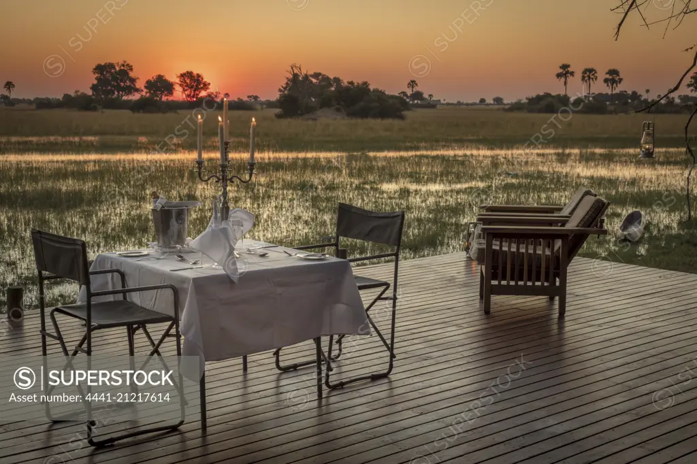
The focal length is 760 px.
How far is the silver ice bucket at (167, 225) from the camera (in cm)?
371.5
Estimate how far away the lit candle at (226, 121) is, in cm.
336.3
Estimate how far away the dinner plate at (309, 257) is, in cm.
355.9
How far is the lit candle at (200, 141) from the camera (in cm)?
344.8
